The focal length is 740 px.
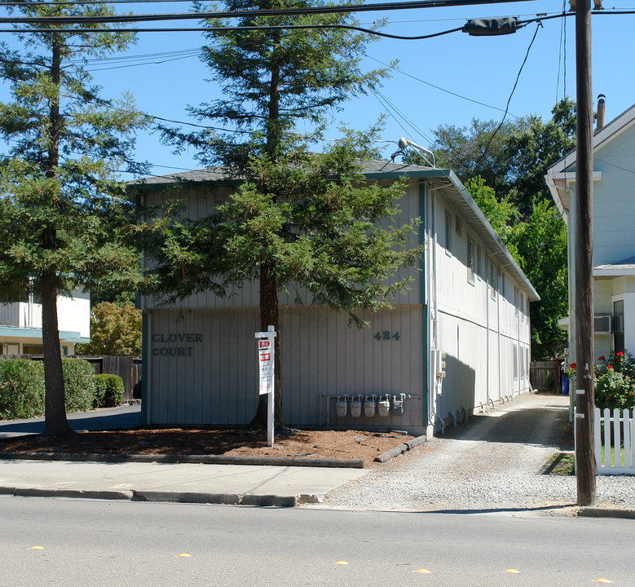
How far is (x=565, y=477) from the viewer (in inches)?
449

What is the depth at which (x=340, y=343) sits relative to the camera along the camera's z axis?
1705cm

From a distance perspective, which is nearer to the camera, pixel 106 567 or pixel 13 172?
pixel 106 567

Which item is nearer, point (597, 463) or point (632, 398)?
point (597, 463)

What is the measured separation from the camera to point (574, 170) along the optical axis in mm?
17016

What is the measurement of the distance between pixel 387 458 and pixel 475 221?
401 inches

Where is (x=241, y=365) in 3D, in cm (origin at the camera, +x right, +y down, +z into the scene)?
(-181, 172, 1764)

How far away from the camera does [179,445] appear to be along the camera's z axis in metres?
14.6

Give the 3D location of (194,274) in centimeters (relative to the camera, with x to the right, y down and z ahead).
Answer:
(-234, -36, 1405)

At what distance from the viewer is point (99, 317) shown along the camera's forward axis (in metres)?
38.6

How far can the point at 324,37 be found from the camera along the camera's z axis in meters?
14.8

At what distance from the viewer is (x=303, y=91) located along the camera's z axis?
1532 cm

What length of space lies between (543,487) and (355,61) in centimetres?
908

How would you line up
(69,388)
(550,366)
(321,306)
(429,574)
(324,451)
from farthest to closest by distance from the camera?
1. (550,366)
2. (69,388)
3. (321,306)
4. (324,451)
5. (429,574)

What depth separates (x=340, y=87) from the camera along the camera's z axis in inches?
600

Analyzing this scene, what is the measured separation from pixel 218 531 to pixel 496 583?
10.6 ft

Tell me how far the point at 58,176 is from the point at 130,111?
1.98 meters

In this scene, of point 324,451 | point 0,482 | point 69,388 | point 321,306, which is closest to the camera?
point 0,482

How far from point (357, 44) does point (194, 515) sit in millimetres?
10092

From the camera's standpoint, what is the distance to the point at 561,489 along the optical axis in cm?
1047

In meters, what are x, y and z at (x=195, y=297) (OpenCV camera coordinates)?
(-2.93, 0.09, 17.67)

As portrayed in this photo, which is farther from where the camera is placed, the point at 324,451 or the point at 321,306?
the point at 321,306

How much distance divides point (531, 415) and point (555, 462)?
1011 centimetres
